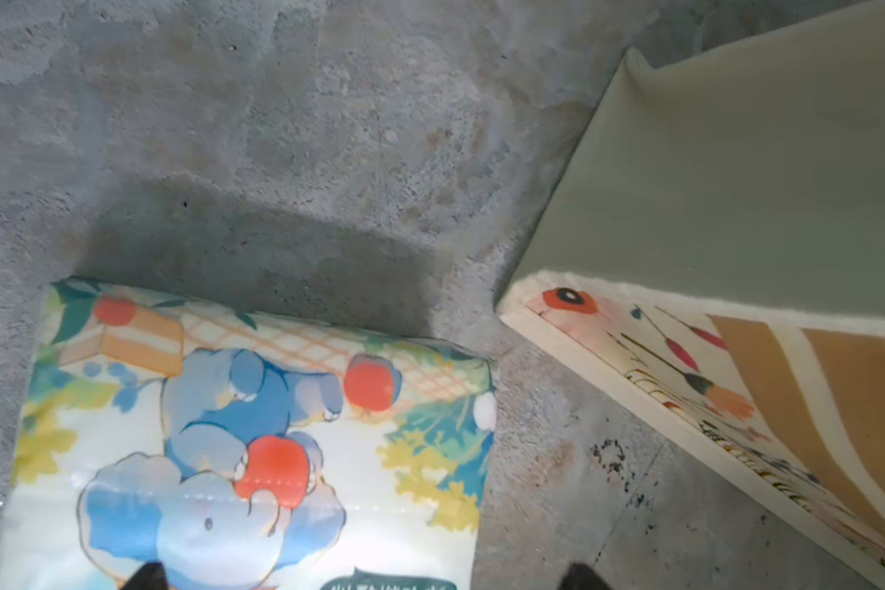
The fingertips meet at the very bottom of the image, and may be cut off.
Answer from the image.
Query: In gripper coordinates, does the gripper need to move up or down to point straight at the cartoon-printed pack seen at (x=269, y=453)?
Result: down
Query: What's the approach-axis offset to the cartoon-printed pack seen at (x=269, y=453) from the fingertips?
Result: approximately 53 millimetres
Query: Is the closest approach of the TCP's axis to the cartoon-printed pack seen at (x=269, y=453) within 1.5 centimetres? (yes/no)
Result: no
